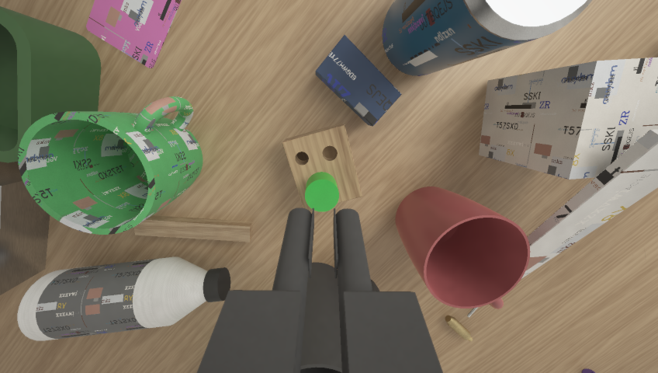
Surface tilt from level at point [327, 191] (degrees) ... 0
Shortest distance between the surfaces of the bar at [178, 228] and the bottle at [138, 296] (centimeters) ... 1.9
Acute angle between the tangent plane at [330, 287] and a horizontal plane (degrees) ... 90
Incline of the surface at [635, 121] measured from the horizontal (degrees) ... 0
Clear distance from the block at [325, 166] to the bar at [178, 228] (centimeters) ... 6.0
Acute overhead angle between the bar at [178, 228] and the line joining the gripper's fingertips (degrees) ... 4
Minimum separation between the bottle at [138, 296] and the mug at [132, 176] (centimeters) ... 5.5
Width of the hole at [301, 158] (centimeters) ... 1.1
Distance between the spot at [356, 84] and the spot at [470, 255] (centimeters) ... 18.7
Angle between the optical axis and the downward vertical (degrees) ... 17
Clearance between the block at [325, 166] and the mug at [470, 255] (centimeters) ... 4.6
